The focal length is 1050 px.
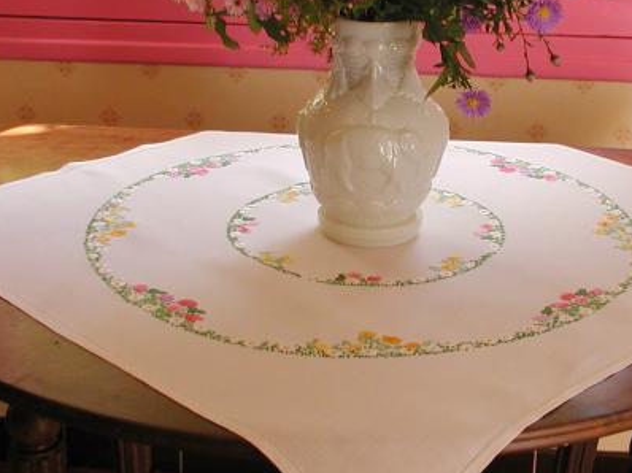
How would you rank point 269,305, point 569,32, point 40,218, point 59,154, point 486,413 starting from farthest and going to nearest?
point 569,32
point 59,154
point 40,218
point 269,305
point 486,413

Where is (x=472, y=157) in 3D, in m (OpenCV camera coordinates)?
(0.24, -0.12, 1.62)

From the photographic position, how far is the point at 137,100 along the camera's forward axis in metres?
2.06

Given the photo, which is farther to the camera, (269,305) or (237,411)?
(269,305)

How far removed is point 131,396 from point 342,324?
232 mm

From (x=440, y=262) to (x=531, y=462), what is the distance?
3.60ft

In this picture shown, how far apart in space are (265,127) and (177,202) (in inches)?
26.7

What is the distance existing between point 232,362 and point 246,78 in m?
1.14

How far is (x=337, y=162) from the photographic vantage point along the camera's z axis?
3.98 ft

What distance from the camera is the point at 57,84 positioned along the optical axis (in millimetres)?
2058

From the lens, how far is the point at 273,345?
1007mm

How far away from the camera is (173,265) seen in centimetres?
120

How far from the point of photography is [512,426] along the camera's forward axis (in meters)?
0.87

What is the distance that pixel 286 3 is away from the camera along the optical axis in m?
1.10

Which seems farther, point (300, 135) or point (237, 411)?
point (300, 135)

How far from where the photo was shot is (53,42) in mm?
2022

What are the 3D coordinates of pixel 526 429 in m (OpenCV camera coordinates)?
(0.18, 0.16, 0.87)

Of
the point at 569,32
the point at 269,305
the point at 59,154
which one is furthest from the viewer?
the point at 569,32

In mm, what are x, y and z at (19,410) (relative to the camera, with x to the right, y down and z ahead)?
(-289, 170, 1054)

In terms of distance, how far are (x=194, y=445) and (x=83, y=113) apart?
1318mm

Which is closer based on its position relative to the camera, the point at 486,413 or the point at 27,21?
the point at 486,413

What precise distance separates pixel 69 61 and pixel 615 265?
4.04 ft

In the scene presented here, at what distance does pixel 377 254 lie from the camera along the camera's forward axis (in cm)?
124
